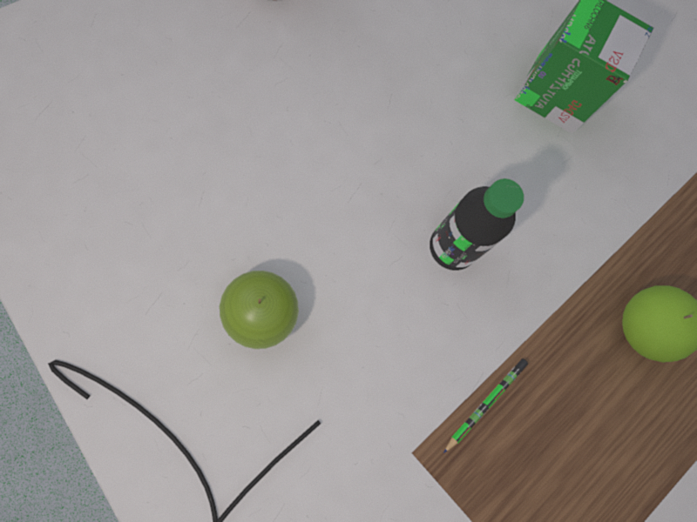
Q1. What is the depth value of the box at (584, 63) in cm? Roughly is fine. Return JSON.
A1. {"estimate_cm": 65}

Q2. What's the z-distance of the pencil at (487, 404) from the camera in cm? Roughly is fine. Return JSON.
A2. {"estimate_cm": 66}

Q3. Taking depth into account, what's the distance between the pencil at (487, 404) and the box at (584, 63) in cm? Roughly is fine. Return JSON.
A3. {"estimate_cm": 34}

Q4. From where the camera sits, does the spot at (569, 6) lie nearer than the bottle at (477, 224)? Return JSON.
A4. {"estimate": false}

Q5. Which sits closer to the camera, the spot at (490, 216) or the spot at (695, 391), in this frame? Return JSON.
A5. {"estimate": "spot at (490, 216)"}

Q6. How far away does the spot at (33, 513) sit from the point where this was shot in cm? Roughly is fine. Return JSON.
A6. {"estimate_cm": 123}

